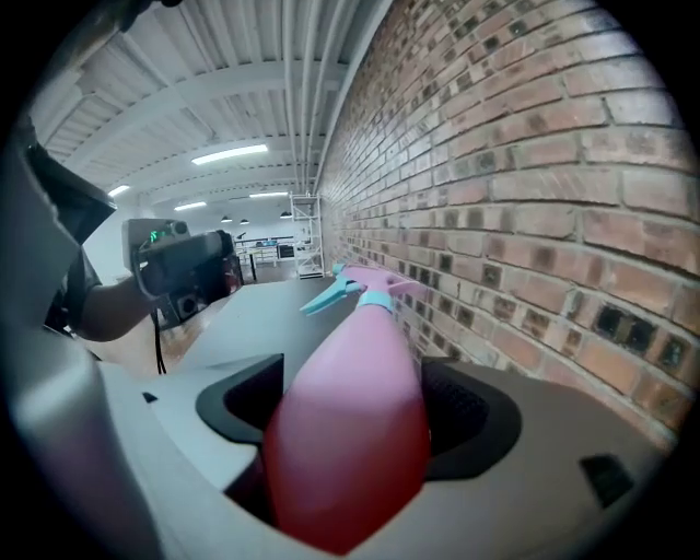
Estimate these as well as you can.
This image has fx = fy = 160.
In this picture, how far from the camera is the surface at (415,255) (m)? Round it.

0.55 m

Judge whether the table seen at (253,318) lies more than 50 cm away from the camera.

Yep

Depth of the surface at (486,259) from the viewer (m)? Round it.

0.30 m

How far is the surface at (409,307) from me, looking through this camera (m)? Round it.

0.62 m

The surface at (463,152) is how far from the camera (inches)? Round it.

12 in

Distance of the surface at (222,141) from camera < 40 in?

Nope

